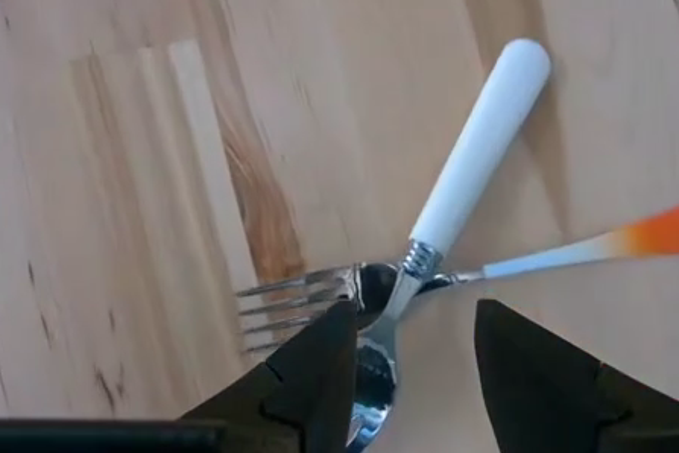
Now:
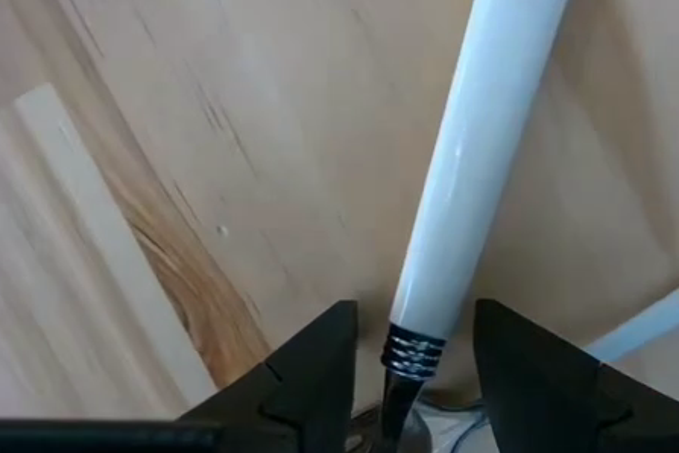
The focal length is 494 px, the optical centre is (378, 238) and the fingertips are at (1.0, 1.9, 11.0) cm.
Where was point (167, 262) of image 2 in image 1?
[241, 168]
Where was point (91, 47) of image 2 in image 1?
[229, 21]
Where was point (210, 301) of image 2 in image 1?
[263, 200]
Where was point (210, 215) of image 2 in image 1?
[280, 147]
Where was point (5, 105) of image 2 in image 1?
[160, 46]
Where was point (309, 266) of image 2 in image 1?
[338, 194]
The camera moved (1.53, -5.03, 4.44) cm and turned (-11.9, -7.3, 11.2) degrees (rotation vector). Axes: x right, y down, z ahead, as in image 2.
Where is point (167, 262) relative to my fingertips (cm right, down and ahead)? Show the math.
Same point in image 1: (241, 168)
Lens distortion: small
Corrected for the turn = (241, 168) rotated by (11.9, 7.3, -11.2) degrees = (281, 86)
Disparity in y = 86 - 262 = -176 px
Pixels from centre = 86 - 238 = -152 px
Depth = (focal length · move down - pixels from centre · move ahead) / disparity = (494 · (-5.03) - (-152) · 4.44) / (-176) = (-2484.82 - (-674.88)) / (-176) = -1809.94 / (-176) = 10.3 cm
Right of the camera = (x - centre x) · depth / focal length = (167 - 378) · 10.3 / 494 = -4.4 cm
Down from the camera = (y - centre y) · depth / focal length = (262 - 238) · 10.3 / 494 = 0.5 cm
From the fingertips = (right, down, depth) - fingertips = (-4.4, 0.5, 10.3) - (1.0, 1.9, 11.0) = (-5.4, -1.4, -0.7) cm
Is that point where the fingertips would close? no
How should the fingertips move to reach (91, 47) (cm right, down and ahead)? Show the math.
Same point in image 1: (229, 21)
Lens distortion: small
Corrected for the turn = (229, 21) rotated by (11.9, 7.3, -11.2) degrees = (230, -72)
Disparity in x = 230 - 91 = 139 px
Pixels from centre = 230 - 378 = -148 px
Depth = (focal length · move right - pixels from centre · move ahead) / disparity = (494 · 1.53 - (-148) · 4.44) / 139 = (755.82 - (-657.12)) / 139 = 1412.94 / 139 = 10.2 cm
Right of the camera = (x - centre x) · depth / focal length = (91 - 378) · 10.2 / 494 = -5.9 cm
Down from the camera = (y - centre y) · depth / focal length = (47 - 238) · 10.2 / 494 = -3.9 cm
From the fingertips = (right, down, depth) - fingertips = (-5.9, -3.9, 10.2) - (1.0, 1.9, 11.0) = (-6.9, -5.8, -0.8) cm
Is that point where the fingertips would close? no
